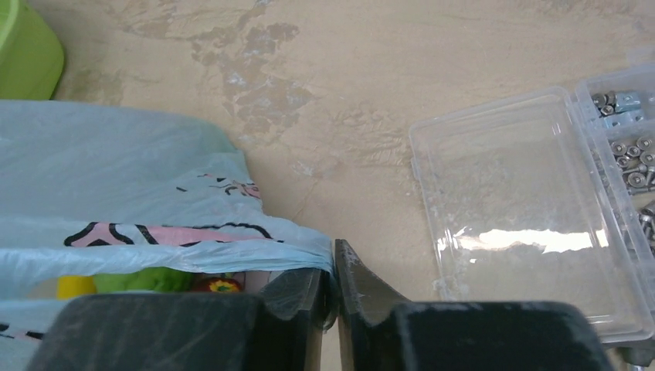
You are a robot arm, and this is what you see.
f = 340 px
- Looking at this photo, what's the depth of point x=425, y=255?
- 30 centimeters
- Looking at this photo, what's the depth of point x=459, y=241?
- 29 centimeters
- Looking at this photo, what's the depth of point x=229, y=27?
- 38 centimeters
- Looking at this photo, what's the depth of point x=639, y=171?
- 28 centimeters
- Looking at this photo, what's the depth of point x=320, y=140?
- 34 centimeters
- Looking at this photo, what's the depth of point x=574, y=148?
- 30 centimeters
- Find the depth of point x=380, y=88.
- 34 centimeters
